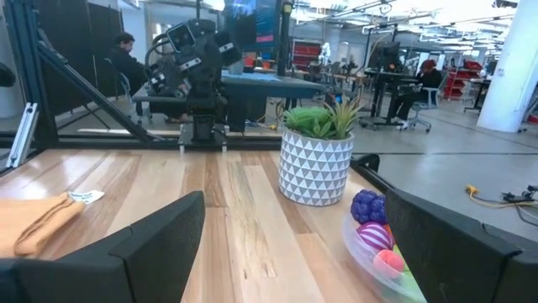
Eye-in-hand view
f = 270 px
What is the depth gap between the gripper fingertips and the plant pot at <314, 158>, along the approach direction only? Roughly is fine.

33 cm

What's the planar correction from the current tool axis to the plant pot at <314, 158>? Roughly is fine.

Right 6 cm / down 11 cm

